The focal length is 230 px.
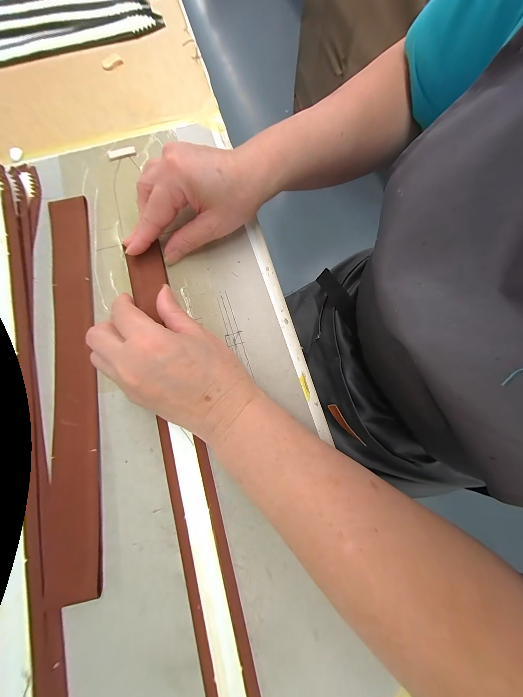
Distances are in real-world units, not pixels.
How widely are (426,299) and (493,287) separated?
3.3cm

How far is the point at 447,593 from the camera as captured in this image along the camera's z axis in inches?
4.32

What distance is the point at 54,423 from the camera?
0.646 ft

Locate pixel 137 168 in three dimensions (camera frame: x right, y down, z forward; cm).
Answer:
(-14.1, -20.4, 26.2)

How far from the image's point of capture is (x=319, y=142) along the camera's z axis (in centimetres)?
21.1

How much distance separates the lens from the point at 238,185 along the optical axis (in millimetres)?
191

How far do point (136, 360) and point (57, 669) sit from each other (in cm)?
22.9

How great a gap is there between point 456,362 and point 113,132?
41.8 cm

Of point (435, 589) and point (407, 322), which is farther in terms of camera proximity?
point (407, 322)

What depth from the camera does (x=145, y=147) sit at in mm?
268

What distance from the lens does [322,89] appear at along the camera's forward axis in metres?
0.98

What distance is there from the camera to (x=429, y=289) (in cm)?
16.1

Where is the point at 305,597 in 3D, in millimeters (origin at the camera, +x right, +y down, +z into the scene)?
(33, 184, 171)

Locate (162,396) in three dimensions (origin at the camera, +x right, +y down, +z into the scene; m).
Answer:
(-0.066, 0.032, 0.153)

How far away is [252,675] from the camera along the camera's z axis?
0.538 feet

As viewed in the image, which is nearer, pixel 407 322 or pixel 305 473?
pixel 305 473

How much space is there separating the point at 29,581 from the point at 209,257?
29.5 cm

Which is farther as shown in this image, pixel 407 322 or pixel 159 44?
pixel 159 44

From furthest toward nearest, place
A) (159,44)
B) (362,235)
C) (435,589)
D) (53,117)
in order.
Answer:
(362,235), (159,44), (53,117), (435,589)

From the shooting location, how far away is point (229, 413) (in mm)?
153

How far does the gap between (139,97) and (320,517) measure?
0.47 meters

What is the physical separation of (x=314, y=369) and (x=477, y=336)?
22.4 cm

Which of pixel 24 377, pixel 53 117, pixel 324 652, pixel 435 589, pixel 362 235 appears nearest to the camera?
pixel 435 589
